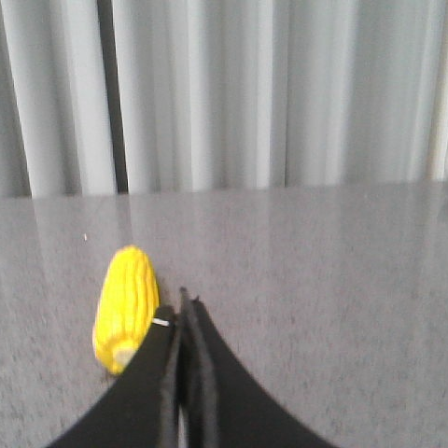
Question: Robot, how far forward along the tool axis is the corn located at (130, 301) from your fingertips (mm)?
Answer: Still 211mm.

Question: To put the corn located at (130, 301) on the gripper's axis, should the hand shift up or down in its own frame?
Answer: It's down.

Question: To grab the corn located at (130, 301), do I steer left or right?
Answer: I'm going with left.

